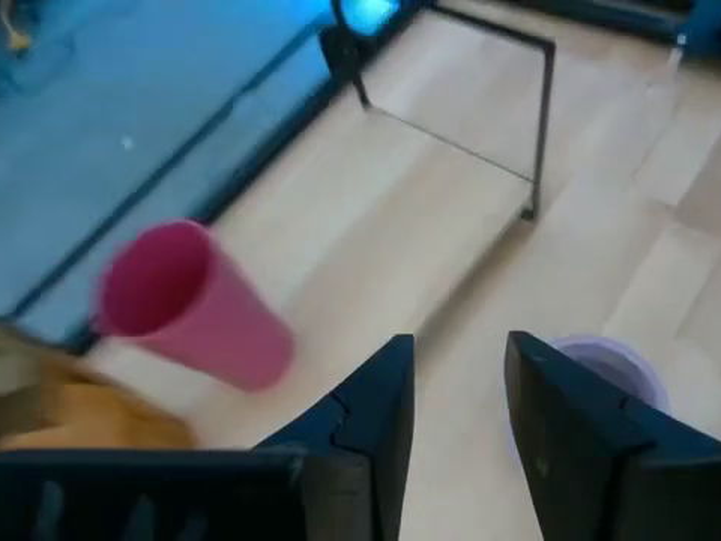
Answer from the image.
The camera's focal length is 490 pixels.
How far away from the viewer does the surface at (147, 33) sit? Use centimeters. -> approximately 229 centimeters
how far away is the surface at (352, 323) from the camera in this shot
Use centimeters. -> approximately 38 centimeters
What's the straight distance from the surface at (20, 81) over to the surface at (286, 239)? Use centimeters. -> approximately 256 centimeters
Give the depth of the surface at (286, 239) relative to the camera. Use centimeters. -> approximately 44 centimeters
